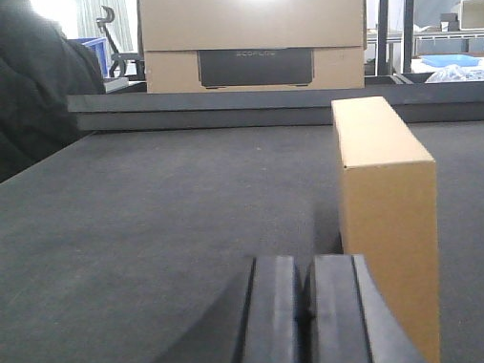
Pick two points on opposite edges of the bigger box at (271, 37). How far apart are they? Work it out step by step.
True size ≈ 48.1 cm
Edges: (142, 40), (364, 35)
Size in pixels = √((364 - 142)² + (40 - 35)²) = 222 px
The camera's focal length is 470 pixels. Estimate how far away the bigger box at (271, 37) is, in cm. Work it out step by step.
Depth = focal length × true size / size in pixels = 470 × 48.1 / 222 = 101.8 cm
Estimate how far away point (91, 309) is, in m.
0.416
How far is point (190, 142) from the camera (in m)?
0.954
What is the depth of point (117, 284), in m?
0.455
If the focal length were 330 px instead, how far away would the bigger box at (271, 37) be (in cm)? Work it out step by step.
Depth = focal length × true size / size in pixels = 330 × 48.1 / 222 = 71.5 cm
